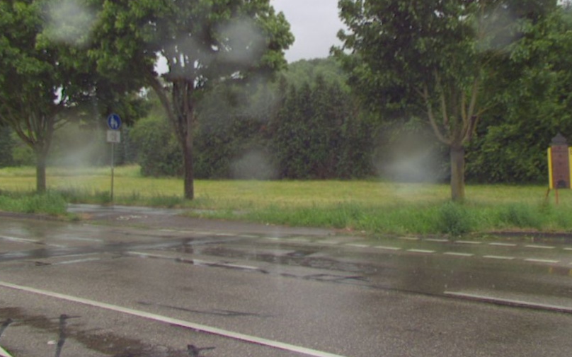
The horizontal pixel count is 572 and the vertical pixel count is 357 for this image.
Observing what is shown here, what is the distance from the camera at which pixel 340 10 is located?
21.3m

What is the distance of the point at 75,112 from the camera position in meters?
30.2

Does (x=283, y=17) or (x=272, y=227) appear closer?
(x=272, y=227)

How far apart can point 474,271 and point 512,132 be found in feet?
99.7

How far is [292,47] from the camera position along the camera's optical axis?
24.4 metres

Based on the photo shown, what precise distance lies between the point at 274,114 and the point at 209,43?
133ft

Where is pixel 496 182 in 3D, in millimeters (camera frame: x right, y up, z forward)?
(13181, -185, 45055)

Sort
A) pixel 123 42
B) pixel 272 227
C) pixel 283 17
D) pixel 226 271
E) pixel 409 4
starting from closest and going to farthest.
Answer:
1. pixel 226 271
2. pixel 272 227
3. pixel 409 4
4. pixel 123 42
5. pixel 283 17

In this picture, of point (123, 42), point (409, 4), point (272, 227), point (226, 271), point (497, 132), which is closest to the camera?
point (226, 271)

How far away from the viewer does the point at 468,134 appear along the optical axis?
20.8 metres

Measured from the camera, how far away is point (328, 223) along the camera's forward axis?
1722 centimetres

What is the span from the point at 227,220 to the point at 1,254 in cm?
754

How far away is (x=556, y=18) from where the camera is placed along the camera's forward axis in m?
20.1

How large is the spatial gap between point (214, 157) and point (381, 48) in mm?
47644

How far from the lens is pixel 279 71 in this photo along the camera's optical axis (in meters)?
24.5

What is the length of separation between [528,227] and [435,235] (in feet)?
6.29

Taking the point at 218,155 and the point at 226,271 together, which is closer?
the point at 226,271

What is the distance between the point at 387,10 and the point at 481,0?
2814mm

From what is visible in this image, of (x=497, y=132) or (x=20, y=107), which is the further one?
(x=497, y=132)

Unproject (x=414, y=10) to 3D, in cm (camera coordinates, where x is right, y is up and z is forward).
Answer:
(347, 442, 1922)

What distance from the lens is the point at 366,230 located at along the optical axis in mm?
16440

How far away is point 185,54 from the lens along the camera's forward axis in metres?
24.5

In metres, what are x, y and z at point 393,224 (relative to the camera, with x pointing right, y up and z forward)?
(2.45, -1.02, 16.46)
